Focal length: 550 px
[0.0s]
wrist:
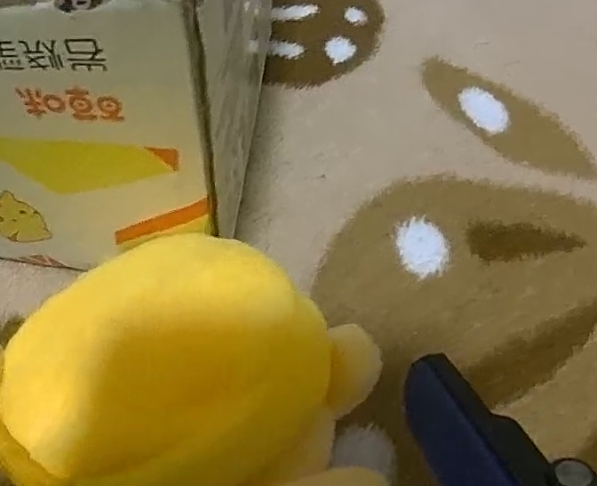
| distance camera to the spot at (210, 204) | 5.4 inches |
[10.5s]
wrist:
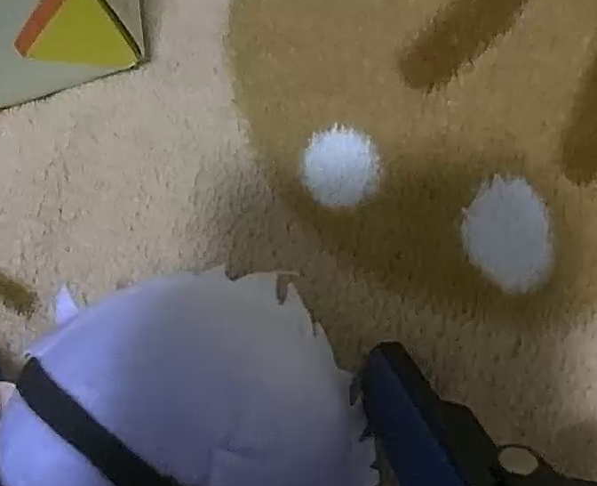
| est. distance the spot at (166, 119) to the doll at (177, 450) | 3.9 inches |
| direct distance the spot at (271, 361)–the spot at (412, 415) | 1.1 inches |
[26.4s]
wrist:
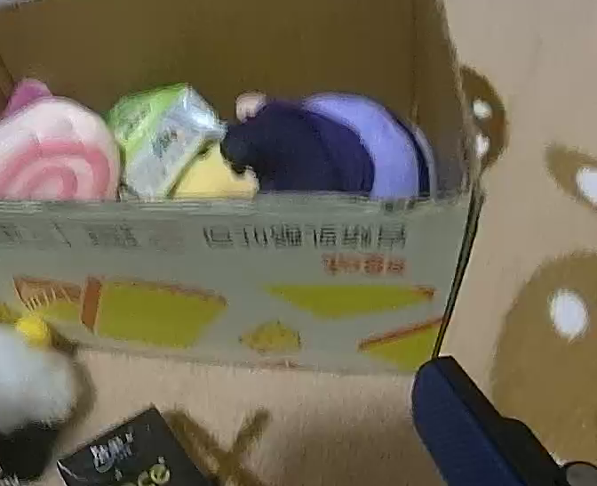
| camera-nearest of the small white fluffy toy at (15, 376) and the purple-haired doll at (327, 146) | the purple-haired doll |
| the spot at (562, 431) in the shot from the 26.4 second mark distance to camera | 7.6 inches |
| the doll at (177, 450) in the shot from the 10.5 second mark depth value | 3.1 inches |
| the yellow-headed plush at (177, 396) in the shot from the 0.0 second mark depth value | 3.7 inches |
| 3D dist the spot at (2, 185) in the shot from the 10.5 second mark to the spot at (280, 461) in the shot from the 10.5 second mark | 4.8 inches |
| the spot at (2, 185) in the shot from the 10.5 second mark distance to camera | 6.0 inches |
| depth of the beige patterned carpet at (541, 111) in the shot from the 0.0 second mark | 9.2 inches |
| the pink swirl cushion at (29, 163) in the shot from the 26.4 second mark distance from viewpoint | 7.5 inches |
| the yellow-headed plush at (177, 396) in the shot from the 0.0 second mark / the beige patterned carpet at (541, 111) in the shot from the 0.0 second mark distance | 8.4 inches |
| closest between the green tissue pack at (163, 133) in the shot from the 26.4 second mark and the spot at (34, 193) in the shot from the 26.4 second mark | the spot at (34, 193) in the shot from the 26.4 second mark |
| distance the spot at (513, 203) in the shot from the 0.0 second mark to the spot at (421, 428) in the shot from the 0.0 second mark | 4.9 inches |
